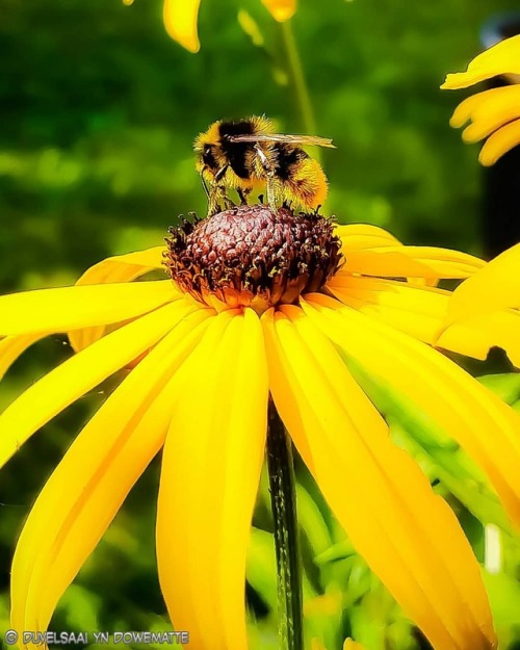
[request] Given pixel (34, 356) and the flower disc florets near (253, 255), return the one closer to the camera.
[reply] flower disc florets near (253, 255)
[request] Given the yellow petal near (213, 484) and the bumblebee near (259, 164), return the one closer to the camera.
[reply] yellow petal
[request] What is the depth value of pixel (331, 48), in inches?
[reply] 6.4
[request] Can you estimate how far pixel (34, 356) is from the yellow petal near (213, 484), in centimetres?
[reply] 4.8
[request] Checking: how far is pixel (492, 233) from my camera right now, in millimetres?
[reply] 164
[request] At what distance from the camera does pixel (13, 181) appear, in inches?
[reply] 6.5
